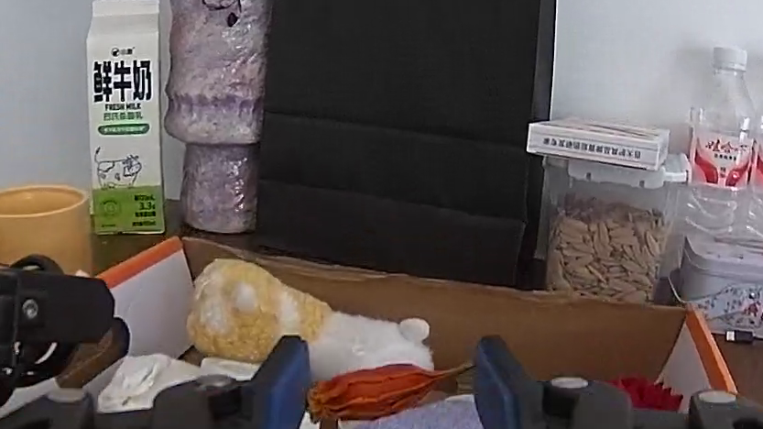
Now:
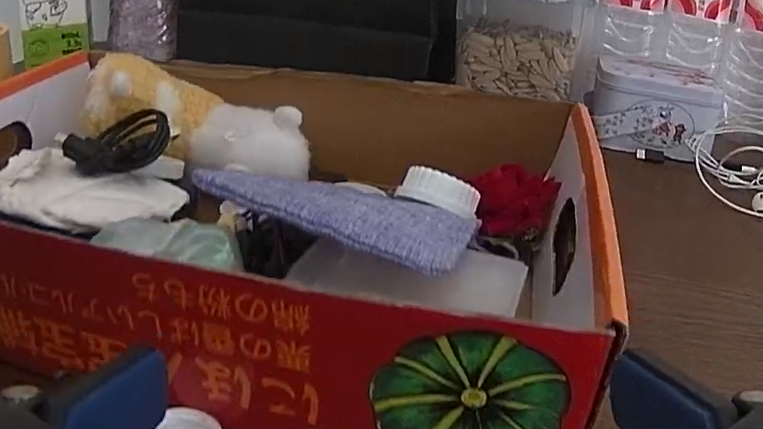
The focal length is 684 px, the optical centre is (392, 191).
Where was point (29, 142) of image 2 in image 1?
[127, 341]
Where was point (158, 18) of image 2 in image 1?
[236, 186]
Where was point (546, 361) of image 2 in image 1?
out of view
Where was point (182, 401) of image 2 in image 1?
out of view
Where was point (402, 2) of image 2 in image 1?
[495, 185]
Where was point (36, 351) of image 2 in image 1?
out of view
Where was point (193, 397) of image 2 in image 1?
out of view
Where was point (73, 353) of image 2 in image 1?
out of view
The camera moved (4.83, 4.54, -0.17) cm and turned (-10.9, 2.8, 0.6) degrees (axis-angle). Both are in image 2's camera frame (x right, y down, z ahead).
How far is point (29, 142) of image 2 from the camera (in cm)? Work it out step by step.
In image 1: (127, 341)
Lens distortion: too large to triangulate
Depth: about 36.5 cm
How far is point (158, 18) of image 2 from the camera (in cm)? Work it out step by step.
In image 1: (236, 186)
Lens distortion: too large to triangulate
Depth: about 65.0 cm
